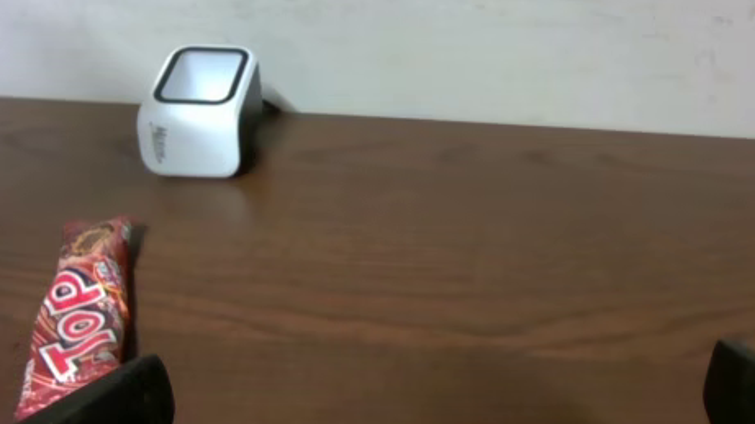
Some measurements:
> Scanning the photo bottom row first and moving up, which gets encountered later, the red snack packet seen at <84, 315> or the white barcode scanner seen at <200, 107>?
the white barcode scanner
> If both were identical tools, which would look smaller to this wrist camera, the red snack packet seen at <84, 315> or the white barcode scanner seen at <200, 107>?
the white barcode scanner
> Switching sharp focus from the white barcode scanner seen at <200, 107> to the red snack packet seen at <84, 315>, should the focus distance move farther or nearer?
nearer
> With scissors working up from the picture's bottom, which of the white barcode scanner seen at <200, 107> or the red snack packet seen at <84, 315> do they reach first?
the red snack packet
